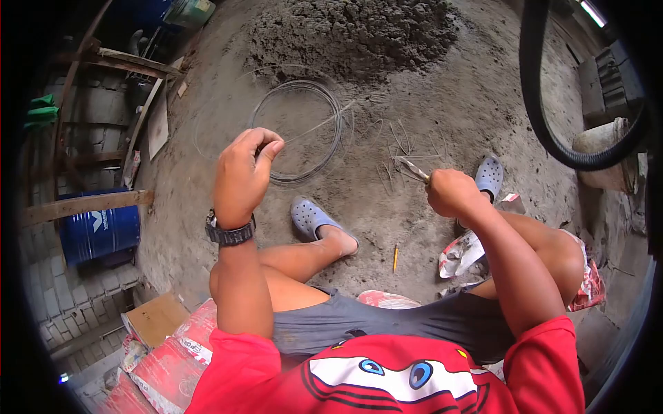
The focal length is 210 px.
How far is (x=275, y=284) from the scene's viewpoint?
38.7 cm

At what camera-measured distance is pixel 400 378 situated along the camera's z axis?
197 millimetres

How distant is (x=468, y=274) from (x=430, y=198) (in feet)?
1.87

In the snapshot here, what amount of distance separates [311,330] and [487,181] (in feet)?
2.23

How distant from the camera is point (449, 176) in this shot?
1.026 ft

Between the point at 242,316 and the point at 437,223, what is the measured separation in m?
0.68

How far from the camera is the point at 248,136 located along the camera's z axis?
246mm

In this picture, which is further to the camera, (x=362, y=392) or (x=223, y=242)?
(x=223, y=242)

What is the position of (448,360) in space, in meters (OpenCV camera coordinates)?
(0.145, 0.202, 0.196)

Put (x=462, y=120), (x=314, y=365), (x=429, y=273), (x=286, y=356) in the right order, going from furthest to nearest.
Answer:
(x=429, y=273) → (x=462, y=120) → (x=286, y=356) → (x=314, y=365)

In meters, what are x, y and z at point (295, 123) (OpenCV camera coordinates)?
(-0.171, -0.335, 0.785)

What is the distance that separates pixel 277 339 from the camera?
352mm

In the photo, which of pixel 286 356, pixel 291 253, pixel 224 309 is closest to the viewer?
pixel 224 309

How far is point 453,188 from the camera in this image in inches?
11.44

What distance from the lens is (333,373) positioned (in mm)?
217

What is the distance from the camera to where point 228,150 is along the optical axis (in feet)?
0.79

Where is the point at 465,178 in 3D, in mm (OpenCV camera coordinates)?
(211, -48, 303)

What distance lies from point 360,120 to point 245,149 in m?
0.57

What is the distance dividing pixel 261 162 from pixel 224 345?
27.8cm

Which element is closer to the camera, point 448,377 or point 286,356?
point 448,377

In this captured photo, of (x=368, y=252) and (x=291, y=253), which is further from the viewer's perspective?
(x=368, y=252)

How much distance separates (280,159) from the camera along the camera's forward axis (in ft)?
2.66

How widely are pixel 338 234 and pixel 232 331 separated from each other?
0.49 metres
